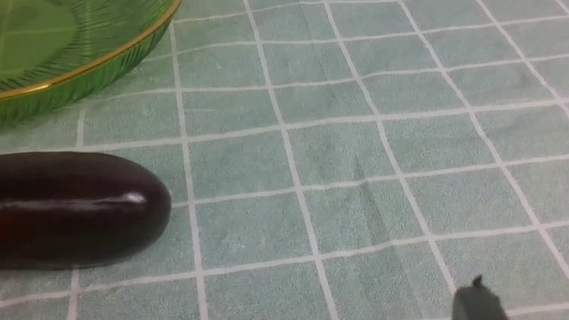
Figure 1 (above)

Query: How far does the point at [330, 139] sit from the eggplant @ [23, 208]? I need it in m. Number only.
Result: 0.149
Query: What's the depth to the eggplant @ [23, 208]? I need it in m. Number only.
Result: 0.257
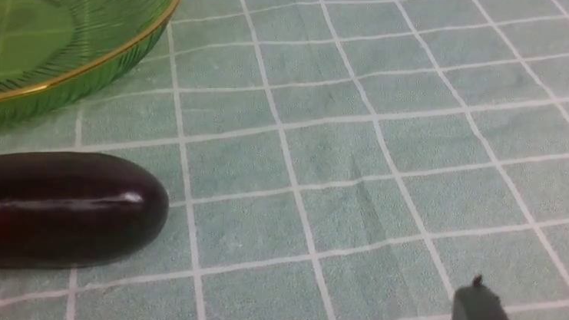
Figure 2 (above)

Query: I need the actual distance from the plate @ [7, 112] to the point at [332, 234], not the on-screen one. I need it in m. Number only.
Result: 0.160
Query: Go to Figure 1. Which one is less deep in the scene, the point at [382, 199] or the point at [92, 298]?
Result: point at [92, 298]
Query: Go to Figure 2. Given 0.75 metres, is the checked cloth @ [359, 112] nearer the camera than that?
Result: yes
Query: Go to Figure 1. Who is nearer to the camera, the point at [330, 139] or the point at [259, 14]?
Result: point at [330, 139]
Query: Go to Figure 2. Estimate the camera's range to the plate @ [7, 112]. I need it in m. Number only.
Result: 0.322
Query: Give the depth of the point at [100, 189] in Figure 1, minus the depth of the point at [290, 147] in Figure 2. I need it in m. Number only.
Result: -0.075
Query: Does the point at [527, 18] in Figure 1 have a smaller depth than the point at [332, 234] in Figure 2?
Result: no
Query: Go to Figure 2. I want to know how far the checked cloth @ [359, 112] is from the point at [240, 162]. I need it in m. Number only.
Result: 0.072
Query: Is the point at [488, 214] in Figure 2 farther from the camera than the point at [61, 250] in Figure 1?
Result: yes
